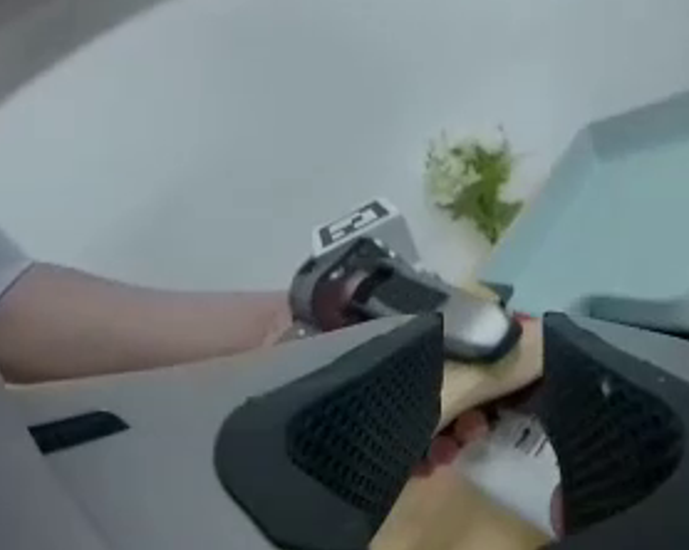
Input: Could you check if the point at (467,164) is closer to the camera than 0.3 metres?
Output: no
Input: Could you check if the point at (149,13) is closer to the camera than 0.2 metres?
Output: no
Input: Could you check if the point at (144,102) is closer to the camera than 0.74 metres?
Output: yes
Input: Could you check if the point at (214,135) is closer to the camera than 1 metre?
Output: yes
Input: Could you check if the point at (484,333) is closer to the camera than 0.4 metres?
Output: yes
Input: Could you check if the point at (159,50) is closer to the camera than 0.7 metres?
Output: yes
